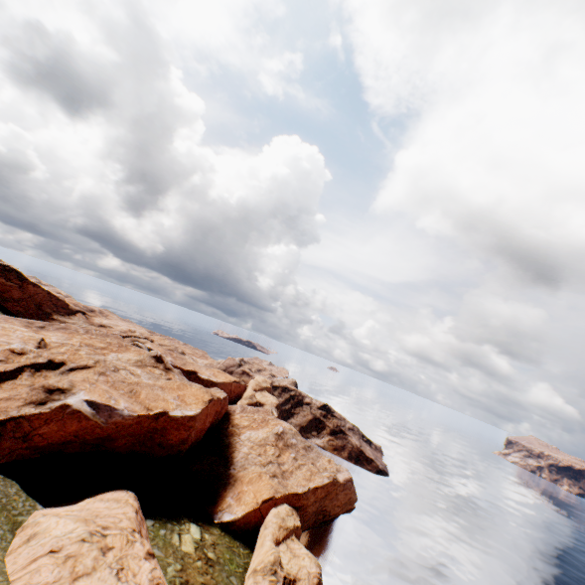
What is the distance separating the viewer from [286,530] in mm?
35961

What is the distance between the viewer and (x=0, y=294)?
2348 inches

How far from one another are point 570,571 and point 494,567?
25.1m

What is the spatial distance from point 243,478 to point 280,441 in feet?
38.8

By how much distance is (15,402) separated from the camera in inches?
1120

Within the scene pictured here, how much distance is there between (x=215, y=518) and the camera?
3694 centimetres

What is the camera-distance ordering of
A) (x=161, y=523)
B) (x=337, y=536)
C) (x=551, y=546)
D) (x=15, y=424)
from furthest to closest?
(x=551, y=546), (x=337, y=536), (x=161, y=523), (x=15, y=424)

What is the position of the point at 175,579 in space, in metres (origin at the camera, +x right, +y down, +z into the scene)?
(-9.52, 23.30, 26.04)

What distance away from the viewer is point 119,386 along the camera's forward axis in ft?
134

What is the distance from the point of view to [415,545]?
5193cm

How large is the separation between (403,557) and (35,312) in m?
77.6

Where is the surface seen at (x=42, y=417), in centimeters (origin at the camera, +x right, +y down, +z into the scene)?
(-2202, 1107, 2790)

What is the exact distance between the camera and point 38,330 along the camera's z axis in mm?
51888

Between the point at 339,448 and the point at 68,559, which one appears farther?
the point at 339,448

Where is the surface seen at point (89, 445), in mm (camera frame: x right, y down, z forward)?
(-21246, 16103, 33337)

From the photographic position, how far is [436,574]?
46.4 metres

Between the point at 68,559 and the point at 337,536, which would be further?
the point at 337,536

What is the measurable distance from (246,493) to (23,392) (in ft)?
90.1

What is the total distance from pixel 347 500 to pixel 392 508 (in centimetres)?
2131

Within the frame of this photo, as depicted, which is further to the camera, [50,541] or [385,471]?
[385,471]

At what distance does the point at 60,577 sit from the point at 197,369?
195ft

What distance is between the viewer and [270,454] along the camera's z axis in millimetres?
51490

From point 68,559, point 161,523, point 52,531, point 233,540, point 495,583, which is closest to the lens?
point 68,559
